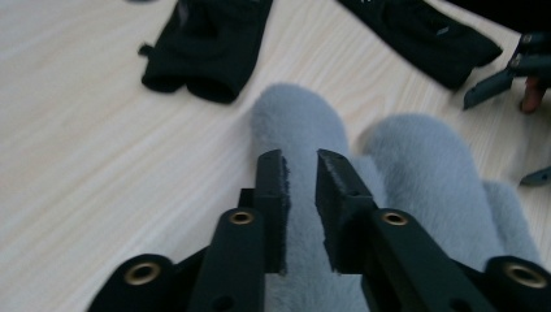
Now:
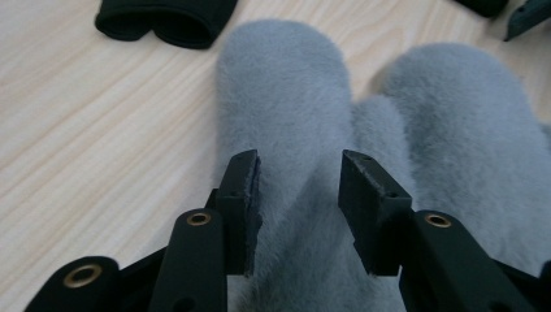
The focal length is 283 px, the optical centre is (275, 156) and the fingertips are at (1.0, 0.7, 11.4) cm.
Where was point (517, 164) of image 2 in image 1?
[462, 212]
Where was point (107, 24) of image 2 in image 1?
[151, 81]
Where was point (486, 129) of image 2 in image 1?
[441, 185]
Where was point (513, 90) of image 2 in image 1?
[463, 155]
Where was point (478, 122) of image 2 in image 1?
[435, 180]
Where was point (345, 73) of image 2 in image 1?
[339, 128]
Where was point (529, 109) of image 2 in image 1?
[474, 170]
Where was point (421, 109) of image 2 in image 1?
[395, 167]
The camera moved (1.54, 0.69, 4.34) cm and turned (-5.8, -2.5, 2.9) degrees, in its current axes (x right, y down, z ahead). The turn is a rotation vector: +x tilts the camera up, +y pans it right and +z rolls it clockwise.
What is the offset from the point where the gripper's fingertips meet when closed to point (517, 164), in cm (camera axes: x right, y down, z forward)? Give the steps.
Match in image 1: (462, 212)
Lens distortion: small
Corrected for the turn = (462, 212) rotated by (5.8, 2.5, -2.9) degrees = (480, 174)
Disparity in x = 480 − 517 = -37 px
Pixels from centre = 480 − 275 = 205 px
Depth = (focal length × move right − pixels from centre × move ahead) / disparity = (283 × 1.54 − 205 × 4.34) / (-37) = (435.82 − 889.7) / (-37) = -453.88 / (-37) = 12.3 cm
Right of the camera = (x − centre x) × depth / focal length = (517 − 275) × 12.3 / 283 = 10.5 cm
Down from the camera = (y − centre y) × depth / focal length = (164 − 156) × 12.3 / 283 = 0.3 cm
Offset = (right, down, depth) − fingertips = (10.5, 0.3, 12.3) − (1.0, 0.7, 11.4) = (9.5, -0.4, 0.9) cm
Would the fingertips close on that exact spot? no
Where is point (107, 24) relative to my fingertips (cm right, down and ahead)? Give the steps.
Match in image 1: (151, 81)
Lens distortion: small
Corrected for the turn = (151, 81) rotated by (5.8, 2.5, -2.9) degrees = (157, 57)
Disparity in x = 157 − 107 = 50 px
Pixels from centre = 157 − 275 = -118 px
Depth = (focal length × move right − pixels from centre × move ahead) / disparity = (283 × 1.54 − (-118) × 4.34) / 50 = (435.82 − (-512.12)) / 50 = 947.94 / 50 = 19.0 cm
Right of the camera ≈ -11.4 cm
Down from the camera ≈ -9.0 cm
Offset = (right, down, depth) − fingertips = (-11.4, -9.0, 19.0) − (1.0, 0.7, 11.4) = (-12.4, -9.7, 7.6) cm
Would the fingertips close on that exact spot? no
